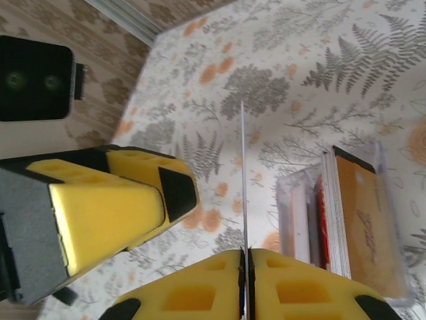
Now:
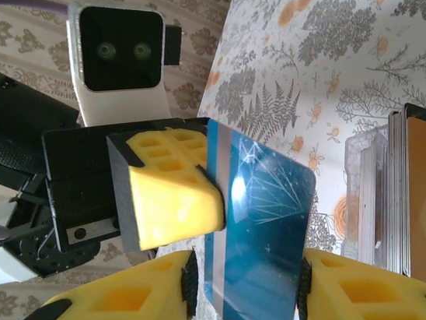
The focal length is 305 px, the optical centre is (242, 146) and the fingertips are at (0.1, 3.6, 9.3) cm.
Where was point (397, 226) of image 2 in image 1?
[336, 240]
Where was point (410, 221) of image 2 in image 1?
[345, 234]
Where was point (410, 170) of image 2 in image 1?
[341, 195]
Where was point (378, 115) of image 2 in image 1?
[297, 163]
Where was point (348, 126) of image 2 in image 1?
[270, 172]
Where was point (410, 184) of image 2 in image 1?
[342, 206]
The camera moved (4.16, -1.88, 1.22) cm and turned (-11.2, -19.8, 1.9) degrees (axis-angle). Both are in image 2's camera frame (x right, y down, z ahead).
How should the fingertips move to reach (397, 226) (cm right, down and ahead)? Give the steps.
Same point in image 1: (336, 240)
Lens distortion: small
Without the rotation = (336, 240) rotated by (11.2, 19.8, -1.9) degrees = (466, 183)
Shift in x = 466 - 397 = 69 px
Pixels from centre = 466 - 242 = 224 px
Depth = (focal length * move right - pixels from centre * move ahead) / shift = (305 * 4.16 - 224 * 1.22) / 69 = (1268.8 - 273.28) / 69 = 995.52 / 69 = 14.4 cm
Right of the camera = (x - centre x) * depth / focal length = (397 - 242) * 14.4 / 305 = 7.3 cm
Down from the camera = (y - centre y) * depth / focal length = (226 - 146) * 14.4 / 305 = 3.8 cm
Offset = (right, down, depth) - fingertips = (7.3, 3.8, 14.4) - (0.1, 3.6, 9.3) = (7.2, 0.2, 5.1) cm
Between the fingers? no
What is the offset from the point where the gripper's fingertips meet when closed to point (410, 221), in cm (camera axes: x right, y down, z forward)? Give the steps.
Same point in image 1: (345, 234)
Lens distortion: small
Without the rotation = (345, 234) rotated by (11.2, 19.8, -1.9) degrees = (479, 177)
Shift in x = 479 - 410 = 69 px
Pixels from centre = 479 - 242 = 237 px
Depth = (focal length * move right - pixels from centre * move ahead) / shift = (305 * 4.16 - 237 * 1.22) / 69 = (1268.8 - 289.14) / 69 = 979.66 / 69 = 14.2 cm
Right of the camera = (x - centre x) * depth / focal length = (410 - 242) * 14.2 / 305 = 7.8 cm
Down from the camera = (y - centre y) * depth / focal length = (221 - 146) * 14.2 / 305 = 3.5 cm
Offset = (right, down, depth) - fingertips = (7.8, 3.5, 14.2) - (0.1, 3.6, 9.3) = (7.7, -0.1, 4.9) cm
Between the fingers? no
